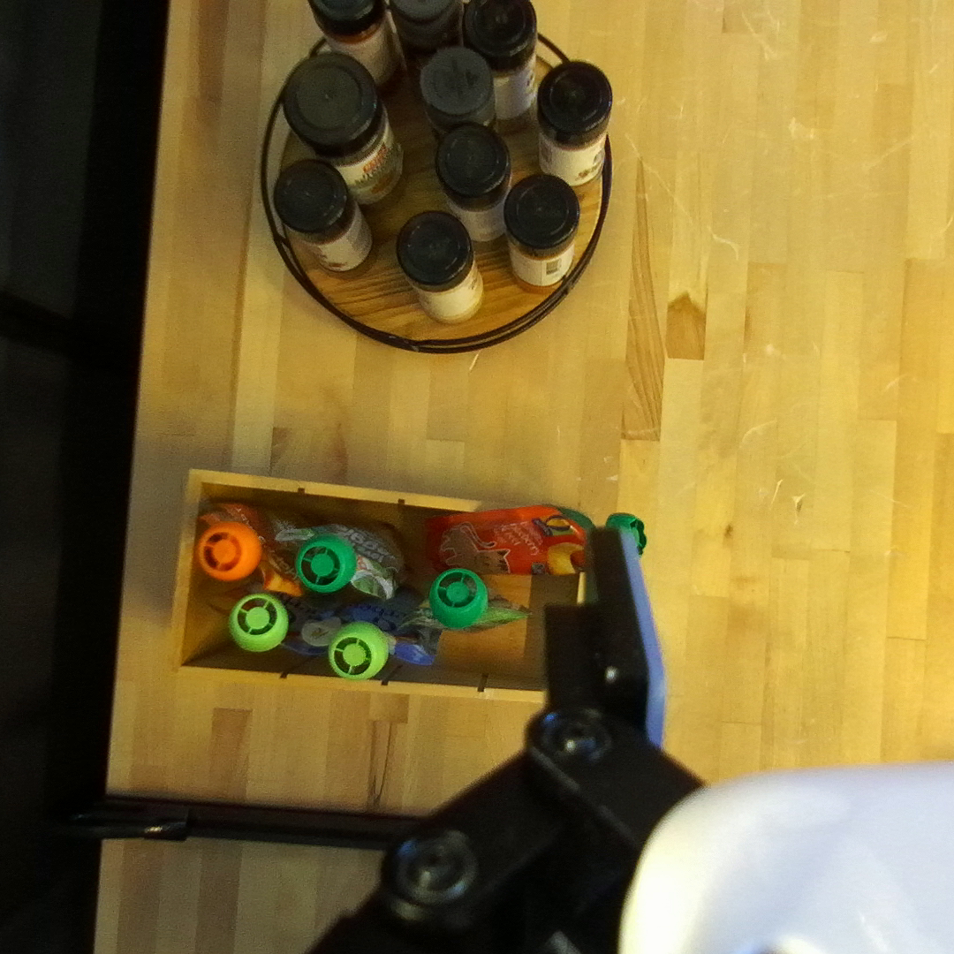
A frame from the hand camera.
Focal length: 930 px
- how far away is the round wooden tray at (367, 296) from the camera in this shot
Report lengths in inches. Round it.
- Approximately 26 in
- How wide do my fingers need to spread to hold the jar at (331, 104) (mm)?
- Approximately 48 mm
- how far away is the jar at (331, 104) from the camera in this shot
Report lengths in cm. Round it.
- Approximately 53 cm
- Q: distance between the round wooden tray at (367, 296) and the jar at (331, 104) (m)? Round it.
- Approximately 0.15 m
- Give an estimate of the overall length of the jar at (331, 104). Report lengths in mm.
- Approximately 89 mm
